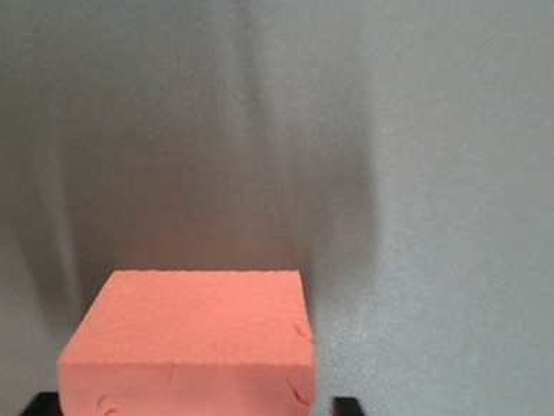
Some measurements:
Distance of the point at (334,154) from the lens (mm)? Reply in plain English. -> The camera sees the point at (334,154) at a depth of 170 millimeters.
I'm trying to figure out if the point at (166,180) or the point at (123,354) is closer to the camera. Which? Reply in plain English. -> Looking at the point at (166,180) and the point at (123,354), the camera sits closer to the point at (123,354).
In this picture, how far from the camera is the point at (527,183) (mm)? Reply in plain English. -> The camera sees the point at (527,183) at a depth of 174 millimeters.
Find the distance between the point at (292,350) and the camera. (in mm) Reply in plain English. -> In camera coordinates, the point at (292,350) has a depth of 124 millimeters.
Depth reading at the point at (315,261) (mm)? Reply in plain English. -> The camera is separated from the point at (315,261) by 177 millimeters.
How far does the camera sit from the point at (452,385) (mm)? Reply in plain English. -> From where the picture was taken, the point at (452,385) is about 189 millimeters away.
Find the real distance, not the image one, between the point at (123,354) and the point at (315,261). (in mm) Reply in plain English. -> The point at (123,354) and the point at (315,261) are 76 millimeters apart.
